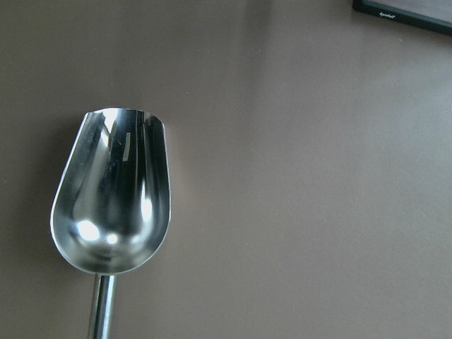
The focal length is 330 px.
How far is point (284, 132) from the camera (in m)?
0.325
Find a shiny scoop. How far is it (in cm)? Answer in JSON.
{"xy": [116, 202], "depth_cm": 28.7}
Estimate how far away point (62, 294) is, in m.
0.310
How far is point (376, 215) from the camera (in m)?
0.338
